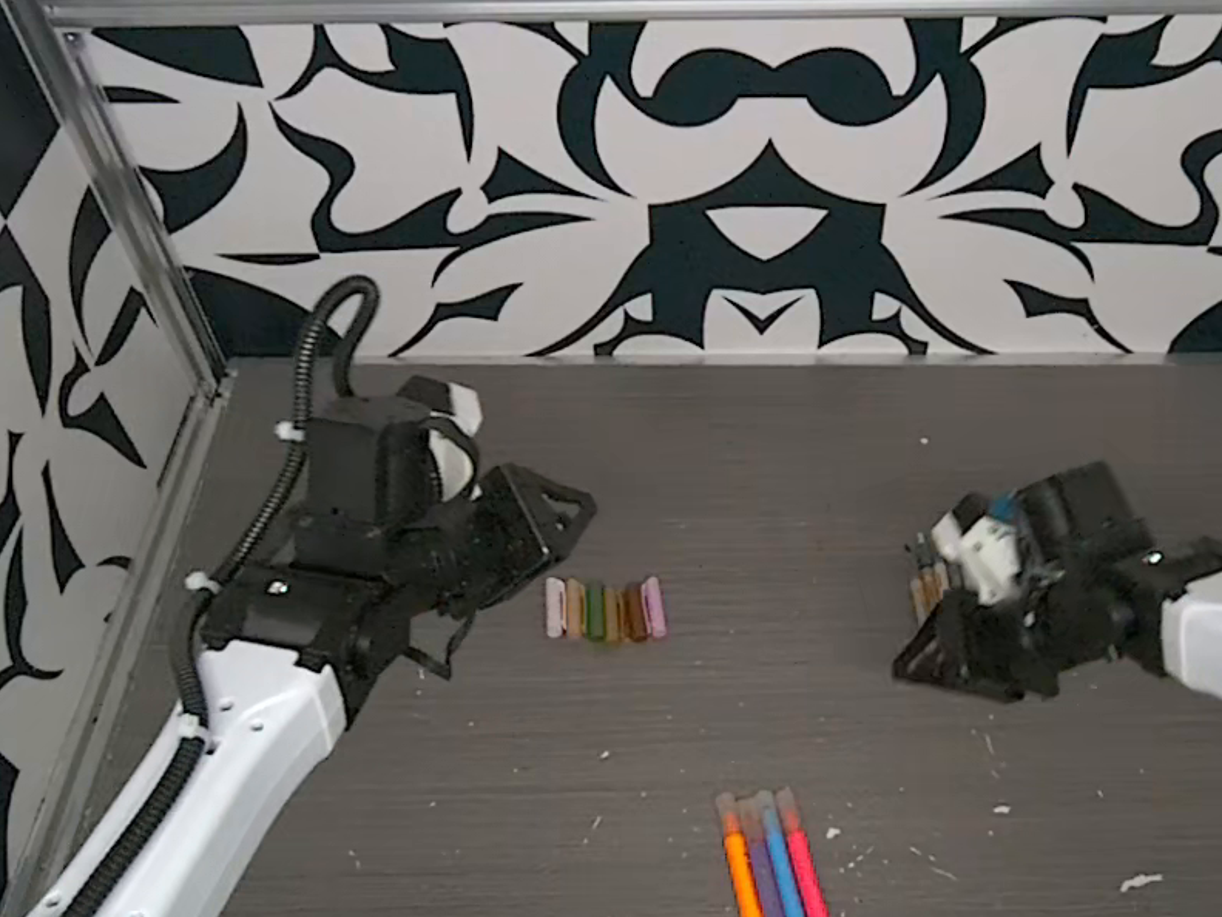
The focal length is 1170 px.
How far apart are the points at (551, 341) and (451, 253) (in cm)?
14.5
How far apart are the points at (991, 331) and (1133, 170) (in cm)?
22.1
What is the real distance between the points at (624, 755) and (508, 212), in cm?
53.6
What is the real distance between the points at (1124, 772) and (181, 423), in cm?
99.4
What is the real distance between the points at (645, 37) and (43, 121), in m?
0.53
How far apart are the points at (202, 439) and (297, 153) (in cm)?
33.1
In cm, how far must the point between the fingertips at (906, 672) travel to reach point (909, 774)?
10.6
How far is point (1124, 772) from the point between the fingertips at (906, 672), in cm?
21.0
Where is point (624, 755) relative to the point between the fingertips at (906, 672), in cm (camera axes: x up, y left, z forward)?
-7.9, 22.0, 6.6
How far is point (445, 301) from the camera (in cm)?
121.5
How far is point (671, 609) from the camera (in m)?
1.04
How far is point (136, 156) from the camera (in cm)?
108.6
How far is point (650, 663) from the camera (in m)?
1.01
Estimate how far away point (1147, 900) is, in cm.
88.1
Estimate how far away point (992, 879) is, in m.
0.89
